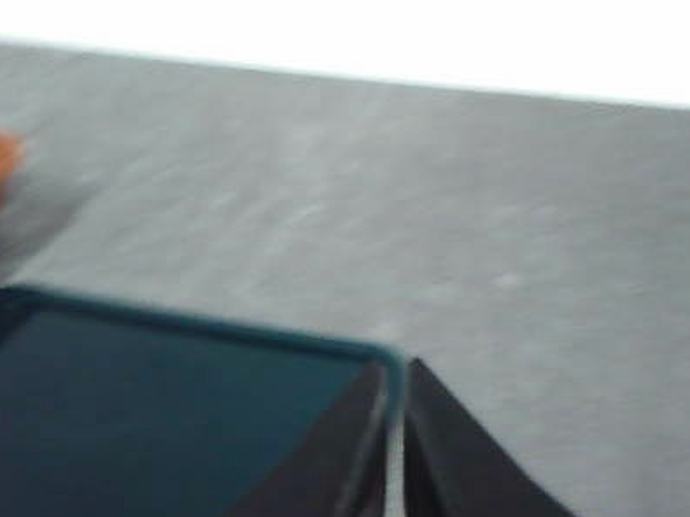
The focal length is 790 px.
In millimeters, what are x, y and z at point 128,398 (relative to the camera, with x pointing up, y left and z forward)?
(-72, 112, 426)

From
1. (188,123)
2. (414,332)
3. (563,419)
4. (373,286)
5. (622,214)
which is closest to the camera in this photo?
(563,419)

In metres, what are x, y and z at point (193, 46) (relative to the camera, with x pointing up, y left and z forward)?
(0.213, 0.152, 0.789)

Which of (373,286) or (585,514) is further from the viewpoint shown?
(373,286)

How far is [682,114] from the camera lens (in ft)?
2.181

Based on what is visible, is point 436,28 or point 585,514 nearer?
point 585,514

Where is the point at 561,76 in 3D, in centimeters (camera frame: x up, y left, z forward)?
(16.4, -19.4, 69.1)

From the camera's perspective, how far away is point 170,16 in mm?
777

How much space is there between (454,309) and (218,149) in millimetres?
266

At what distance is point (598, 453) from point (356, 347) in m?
0.137

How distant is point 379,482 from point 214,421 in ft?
1.028

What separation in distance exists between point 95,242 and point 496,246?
10.62 inches

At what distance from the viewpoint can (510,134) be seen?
649 millimetres

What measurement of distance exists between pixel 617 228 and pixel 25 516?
1.282 feet

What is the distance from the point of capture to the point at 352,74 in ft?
2.467

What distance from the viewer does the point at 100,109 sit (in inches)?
27.82

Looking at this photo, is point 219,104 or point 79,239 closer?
point 79,239

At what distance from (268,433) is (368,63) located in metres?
0.438

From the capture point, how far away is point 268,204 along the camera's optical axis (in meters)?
0.575

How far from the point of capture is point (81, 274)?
0.517 meters

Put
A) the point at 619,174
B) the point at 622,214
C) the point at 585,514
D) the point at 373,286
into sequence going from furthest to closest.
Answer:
the point at 619,174
the point at 622,214
the point at 373,286
the point at 585,514

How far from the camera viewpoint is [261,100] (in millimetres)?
714

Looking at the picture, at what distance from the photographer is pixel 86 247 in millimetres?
541
